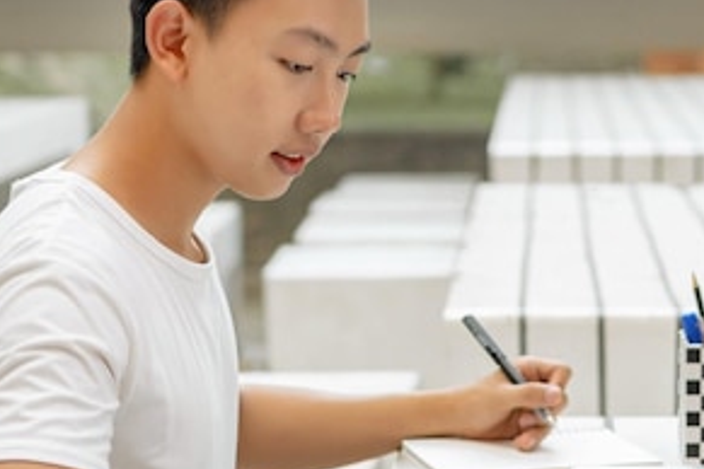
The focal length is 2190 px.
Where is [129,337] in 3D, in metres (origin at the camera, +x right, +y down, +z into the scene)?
(-0.18, 0.08, 1.77)

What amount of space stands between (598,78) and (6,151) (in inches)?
129

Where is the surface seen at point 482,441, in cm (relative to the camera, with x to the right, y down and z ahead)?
(14, 22, 237)

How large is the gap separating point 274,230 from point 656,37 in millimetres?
2775

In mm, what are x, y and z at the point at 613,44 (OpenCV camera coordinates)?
(1287, -936, 10760)

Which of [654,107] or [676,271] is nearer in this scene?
[676,271]

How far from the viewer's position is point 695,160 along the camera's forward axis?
548 cm

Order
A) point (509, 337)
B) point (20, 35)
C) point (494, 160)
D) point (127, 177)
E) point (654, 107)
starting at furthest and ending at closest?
point (20, 35)
point (654, 107)
point (494, 160)
point (509, 337)
point (127, 177)

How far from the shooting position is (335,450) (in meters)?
2.31

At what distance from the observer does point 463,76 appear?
17.3m

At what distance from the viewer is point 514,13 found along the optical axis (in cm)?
1059

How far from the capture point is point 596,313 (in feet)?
10.5

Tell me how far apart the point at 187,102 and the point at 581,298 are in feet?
5.12

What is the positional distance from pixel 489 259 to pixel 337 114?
6.28ft

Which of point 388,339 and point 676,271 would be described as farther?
point 388,339

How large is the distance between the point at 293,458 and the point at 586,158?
10.5 feet

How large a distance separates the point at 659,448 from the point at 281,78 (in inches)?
31.7

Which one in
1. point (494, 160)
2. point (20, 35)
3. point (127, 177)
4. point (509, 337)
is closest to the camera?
point (127, 177)

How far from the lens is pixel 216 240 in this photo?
6.55 m

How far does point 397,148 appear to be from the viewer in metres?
12.6

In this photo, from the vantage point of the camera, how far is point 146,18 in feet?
6.18

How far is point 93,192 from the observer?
72.2 inches
